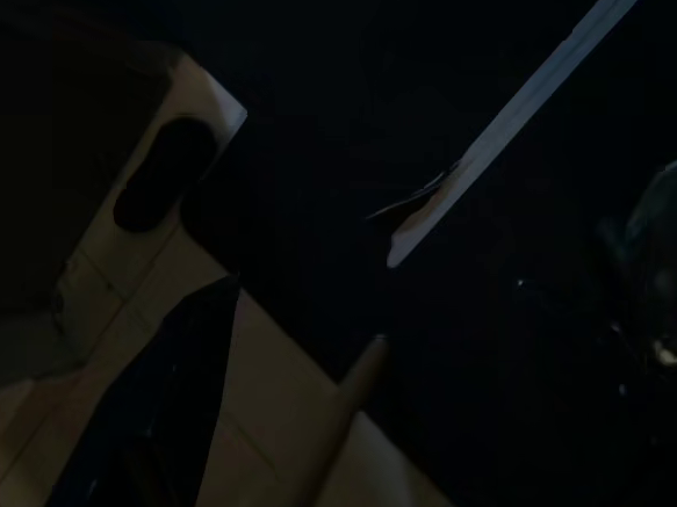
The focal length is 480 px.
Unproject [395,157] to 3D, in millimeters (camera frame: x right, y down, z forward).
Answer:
(66, -111, 532)

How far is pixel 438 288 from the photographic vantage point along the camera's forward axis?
1.757 ft

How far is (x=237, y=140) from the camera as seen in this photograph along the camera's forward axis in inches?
23.61

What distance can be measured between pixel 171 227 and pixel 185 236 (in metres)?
0.023

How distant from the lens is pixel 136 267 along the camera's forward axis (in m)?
0.674

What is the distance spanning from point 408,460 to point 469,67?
475mm

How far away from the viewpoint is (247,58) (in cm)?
58.2

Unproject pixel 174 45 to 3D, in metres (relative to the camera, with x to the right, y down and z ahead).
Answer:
(-0.214, -0.272, 0.607)

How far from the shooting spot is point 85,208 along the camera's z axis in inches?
25.55

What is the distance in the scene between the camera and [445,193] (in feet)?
1.694

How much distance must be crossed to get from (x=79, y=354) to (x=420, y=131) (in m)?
0.600

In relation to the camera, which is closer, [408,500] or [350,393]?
[350,393]

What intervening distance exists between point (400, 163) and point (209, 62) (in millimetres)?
282

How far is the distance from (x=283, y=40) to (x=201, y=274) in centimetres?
32.4

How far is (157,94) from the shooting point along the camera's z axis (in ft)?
1.970

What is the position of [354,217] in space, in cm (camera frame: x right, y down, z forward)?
(2.0, -4.3, 56.2)

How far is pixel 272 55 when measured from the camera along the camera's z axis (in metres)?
0.570

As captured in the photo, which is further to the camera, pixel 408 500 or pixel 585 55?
pixel 408 500

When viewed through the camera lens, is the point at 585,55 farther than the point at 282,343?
No

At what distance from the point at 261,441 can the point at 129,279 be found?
0.299 meters

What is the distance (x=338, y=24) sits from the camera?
538 millimetres
